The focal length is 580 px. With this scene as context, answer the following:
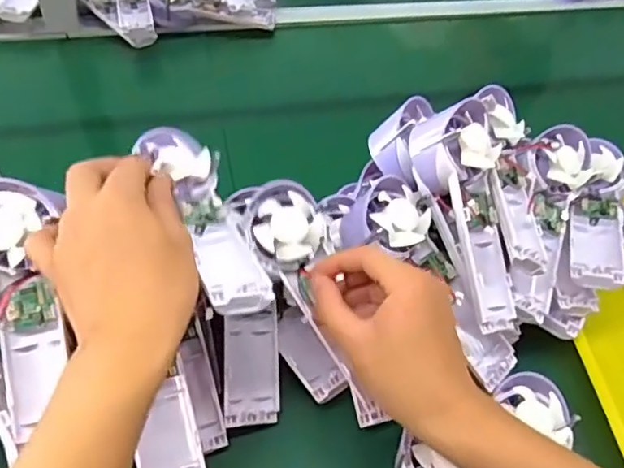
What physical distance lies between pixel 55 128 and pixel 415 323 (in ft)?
2.311

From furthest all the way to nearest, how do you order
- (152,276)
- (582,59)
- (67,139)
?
(582,59), (67,139), (152,276)

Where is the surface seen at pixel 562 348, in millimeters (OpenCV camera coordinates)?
(210, 96, 469)

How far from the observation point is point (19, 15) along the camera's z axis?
0.784m

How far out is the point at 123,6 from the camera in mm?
795

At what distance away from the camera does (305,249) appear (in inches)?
16.30

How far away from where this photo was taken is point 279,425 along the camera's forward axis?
44.7 centimetres

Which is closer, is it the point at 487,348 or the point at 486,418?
the point at 486,418

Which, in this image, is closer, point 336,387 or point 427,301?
point 427,301

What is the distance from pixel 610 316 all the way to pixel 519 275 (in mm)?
145

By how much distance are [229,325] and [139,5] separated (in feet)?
1.770

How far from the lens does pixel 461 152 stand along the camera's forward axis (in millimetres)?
428

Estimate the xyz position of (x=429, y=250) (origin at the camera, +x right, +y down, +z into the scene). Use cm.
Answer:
(9.4, 1.3, 45.2)

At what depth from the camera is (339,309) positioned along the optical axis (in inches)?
14.63

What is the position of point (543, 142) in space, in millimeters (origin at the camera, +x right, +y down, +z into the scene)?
(200, -78, 476)

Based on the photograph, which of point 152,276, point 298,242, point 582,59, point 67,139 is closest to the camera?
point 152,276

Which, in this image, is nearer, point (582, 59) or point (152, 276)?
point (152, 276)

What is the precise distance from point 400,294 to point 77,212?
0.194 metres

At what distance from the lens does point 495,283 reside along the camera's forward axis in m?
0.431

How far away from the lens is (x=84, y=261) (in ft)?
1.089

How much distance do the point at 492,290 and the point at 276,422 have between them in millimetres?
191

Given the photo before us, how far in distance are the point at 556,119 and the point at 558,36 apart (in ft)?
0.697

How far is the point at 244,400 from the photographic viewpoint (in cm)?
45.0
